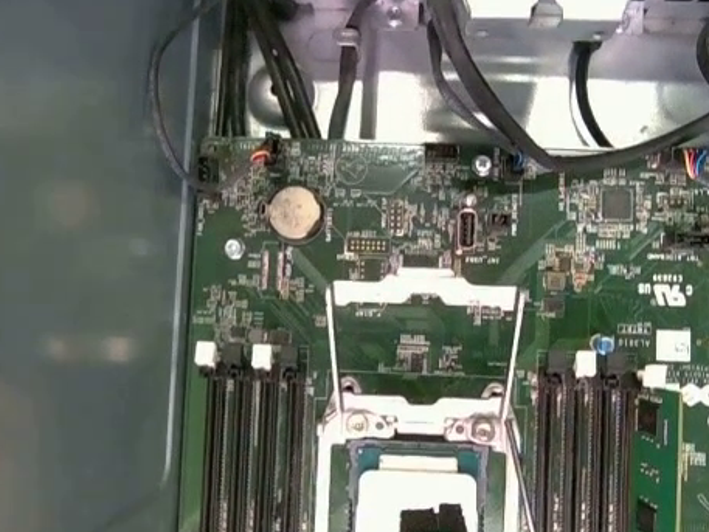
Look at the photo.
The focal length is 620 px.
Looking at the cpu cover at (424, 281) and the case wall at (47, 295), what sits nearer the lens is the case wall.
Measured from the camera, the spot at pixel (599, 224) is 229 millimetres away.
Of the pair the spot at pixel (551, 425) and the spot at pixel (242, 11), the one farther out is the spot at pixel (242, 11).
